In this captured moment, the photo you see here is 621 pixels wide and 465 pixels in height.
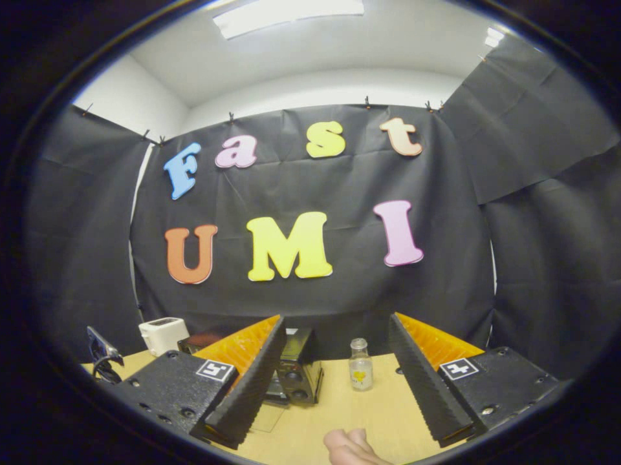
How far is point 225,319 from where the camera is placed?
2.594 feet

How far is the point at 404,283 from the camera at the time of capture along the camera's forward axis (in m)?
0.733

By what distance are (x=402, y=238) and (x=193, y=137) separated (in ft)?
4.314

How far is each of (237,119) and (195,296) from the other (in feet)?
3.762

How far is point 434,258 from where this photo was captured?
738 millimetres

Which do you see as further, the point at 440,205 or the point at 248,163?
the point at 248,163

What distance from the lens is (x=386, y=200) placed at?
831 millimetres

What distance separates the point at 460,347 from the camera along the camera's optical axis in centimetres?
7.2

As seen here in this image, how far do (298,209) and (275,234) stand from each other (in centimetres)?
15.6

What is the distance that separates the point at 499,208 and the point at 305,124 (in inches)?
41.93

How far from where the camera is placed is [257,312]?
0.794 metres

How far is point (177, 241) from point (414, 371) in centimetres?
105.7

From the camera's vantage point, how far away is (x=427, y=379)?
56 mm

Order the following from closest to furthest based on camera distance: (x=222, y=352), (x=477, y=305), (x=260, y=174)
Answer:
(x=222, y=352)
(x=477, y=305)
(x=260, y=174)

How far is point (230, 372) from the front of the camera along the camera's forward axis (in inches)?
2.56

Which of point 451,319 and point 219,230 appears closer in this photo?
point 451,319

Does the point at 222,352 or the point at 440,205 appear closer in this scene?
the point at 222,352

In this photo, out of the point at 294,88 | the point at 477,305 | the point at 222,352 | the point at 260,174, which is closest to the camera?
the point at 222,352

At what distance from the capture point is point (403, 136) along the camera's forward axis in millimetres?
901

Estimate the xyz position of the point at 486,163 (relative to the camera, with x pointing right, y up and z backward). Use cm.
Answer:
(79.5, 37.8, -63.9)

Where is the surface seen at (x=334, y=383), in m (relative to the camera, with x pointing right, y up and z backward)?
(0.053, -0.498, -0.447)

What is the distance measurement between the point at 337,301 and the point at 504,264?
746 millimetres

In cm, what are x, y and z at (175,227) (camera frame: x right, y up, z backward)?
(-68.0, 3.5, -87.8)
